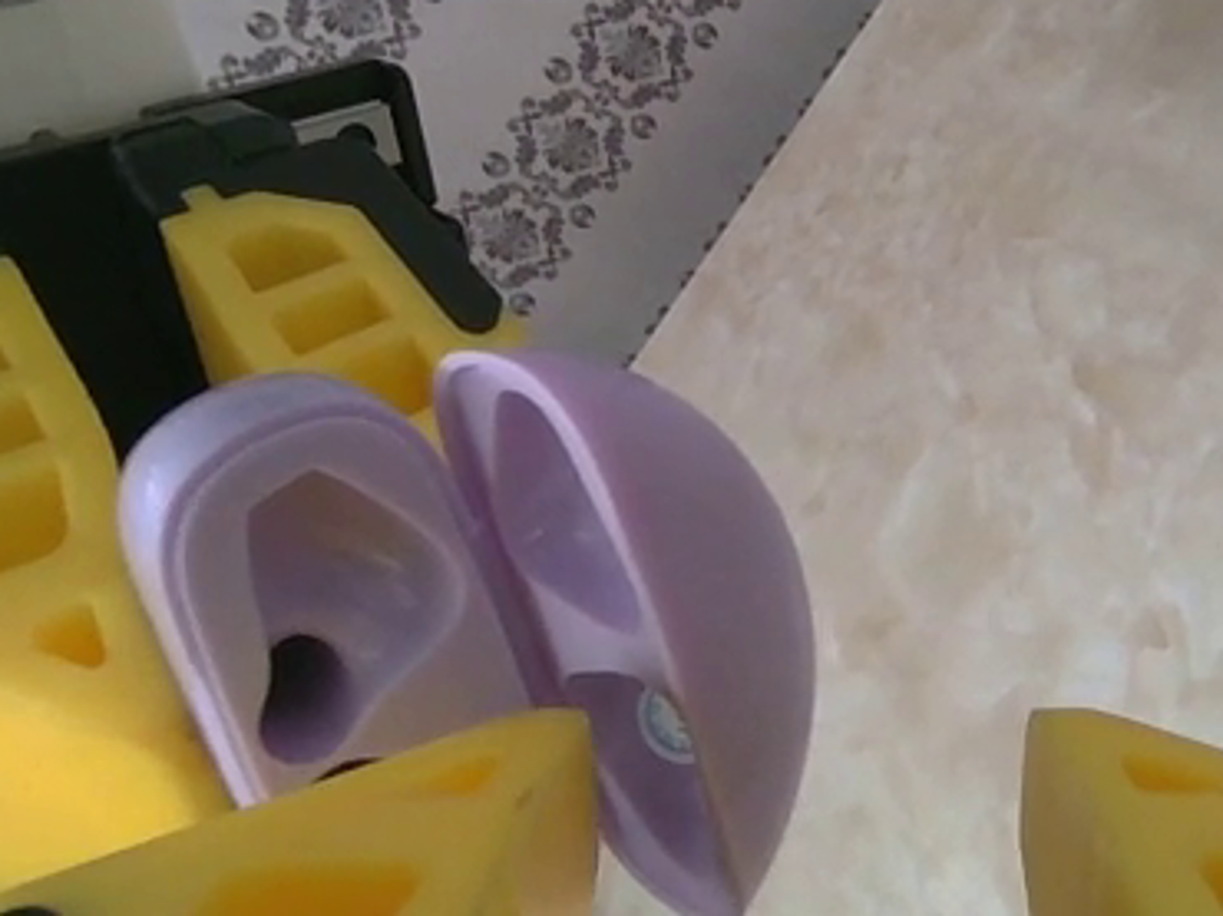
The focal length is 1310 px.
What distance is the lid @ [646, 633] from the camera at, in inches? Measured from the camera, the lid @ [646, 633] is 3.5 inches away.
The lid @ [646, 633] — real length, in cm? Physically, the lid @ [646, 633] is about 4.0 centimeters in length.
